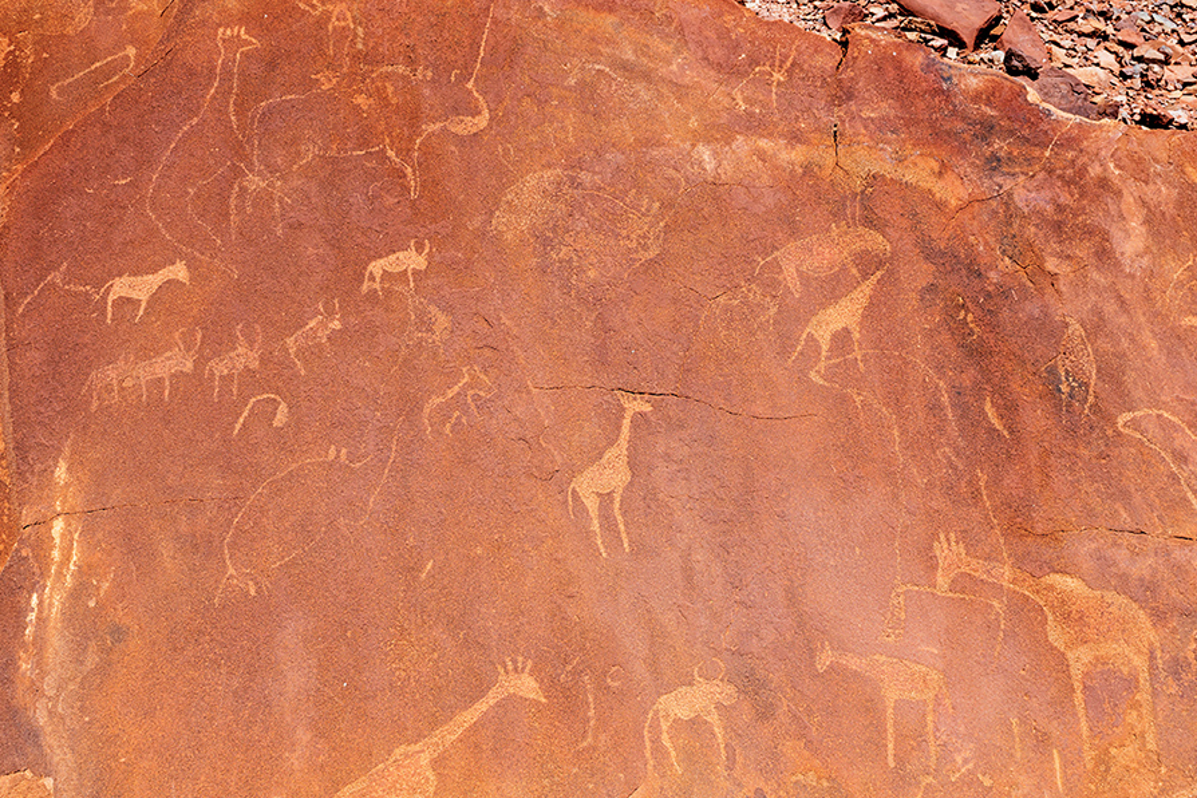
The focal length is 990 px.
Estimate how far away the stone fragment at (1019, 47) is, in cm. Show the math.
Opposite edges: (1007, 25), (1035, 76)
True span ≈ 22.9 cm
Span in the image = sqrt((1035 - 1007)^2 + (76 - 25)^2) = 58 px
Depth = focal length * true span / span in the image = 990 * 22.9 / 58 = 390.9 cm
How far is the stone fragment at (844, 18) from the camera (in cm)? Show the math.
Opposite edges: (823, 15), (865, 15)
True span ≈ 15.9 cm
Span in the image = 865 - 823 = 42 px
Depth = focal length * true span / span in the image = 990 * 15.9 / 42 = 374.8 cm
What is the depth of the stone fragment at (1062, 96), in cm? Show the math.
Opposite edges: (1033, 81), (1099, 117)
True span ≈ 26.4 cm
Span in the image = sqrt((1099 - 1033)^2 + (117 - 81)^2) = 75 px
Depth = focal length * true span / span in the image = 990 * 26.4 / 75 = 348.5 cm
